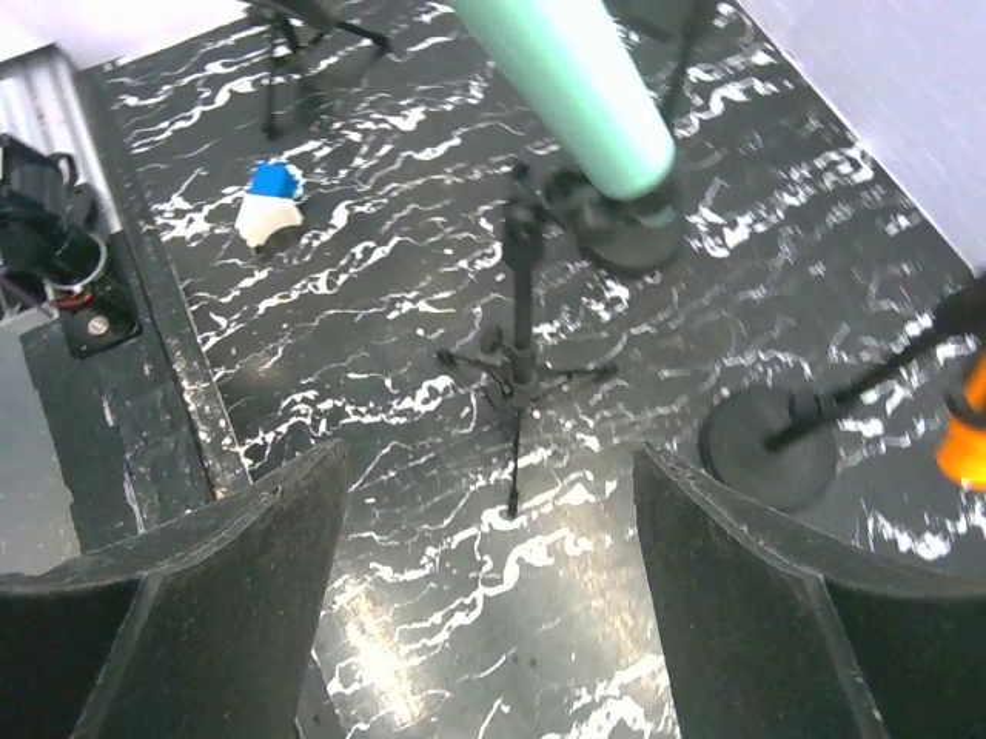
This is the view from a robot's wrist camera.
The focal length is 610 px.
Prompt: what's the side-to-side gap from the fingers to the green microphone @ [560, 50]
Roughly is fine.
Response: 19 mm to the right

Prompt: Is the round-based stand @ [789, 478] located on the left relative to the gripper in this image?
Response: Nope

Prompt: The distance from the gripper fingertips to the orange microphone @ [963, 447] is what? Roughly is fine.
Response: 239 mm

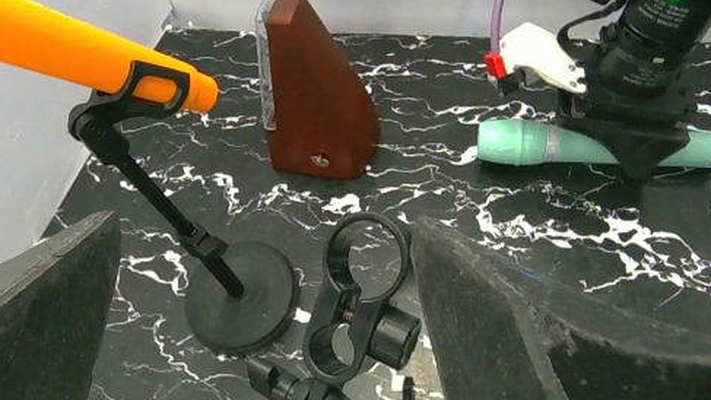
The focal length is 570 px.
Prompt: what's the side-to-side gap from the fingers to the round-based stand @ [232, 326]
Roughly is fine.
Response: 36 mm to the left

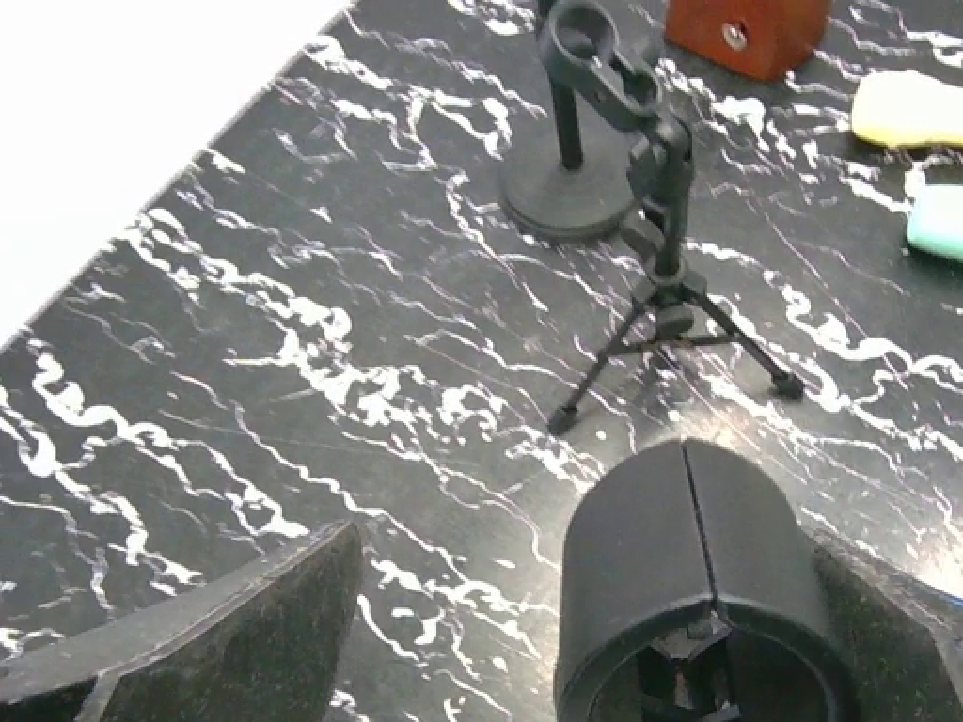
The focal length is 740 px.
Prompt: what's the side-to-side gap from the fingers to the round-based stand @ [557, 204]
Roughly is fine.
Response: 18 mm to the left

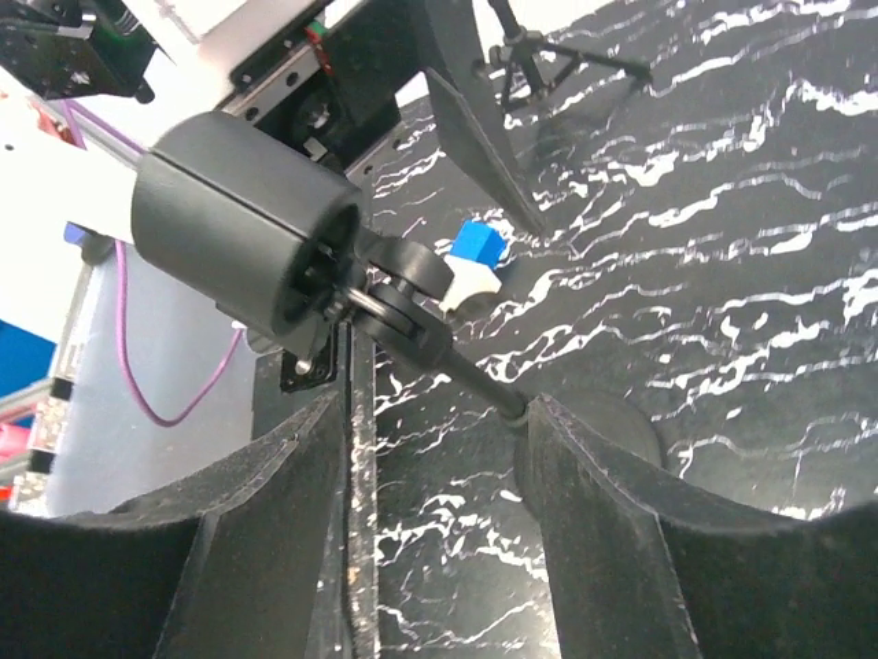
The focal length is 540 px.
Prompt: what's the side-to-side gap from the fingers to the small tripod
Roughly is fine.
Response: 76 mm to the right

